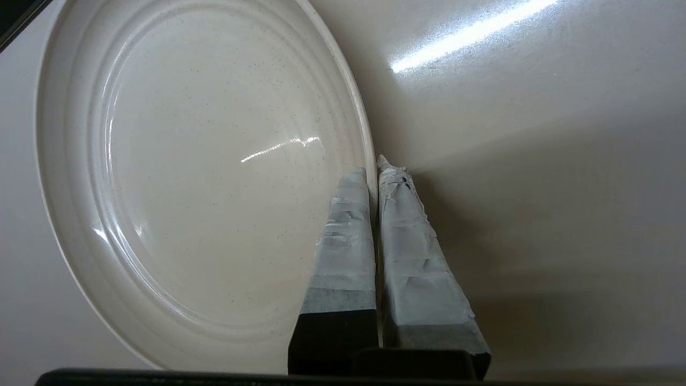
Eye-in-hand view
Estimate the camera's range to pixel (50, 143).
~19.1 cm
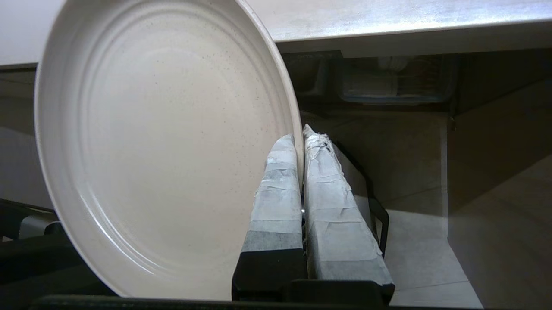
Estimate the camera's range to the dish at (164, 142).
~17.9 cm
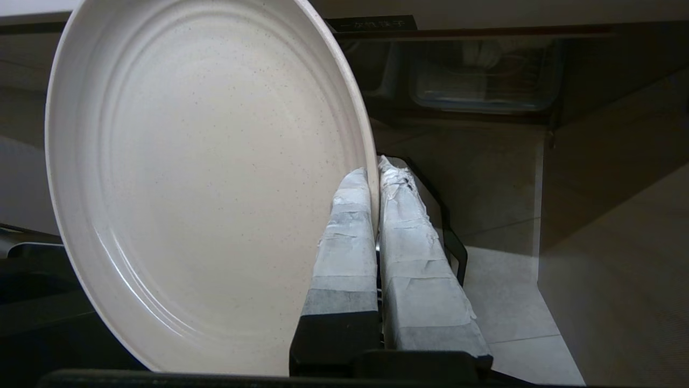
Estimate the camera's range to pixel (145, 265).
~20.0 cm
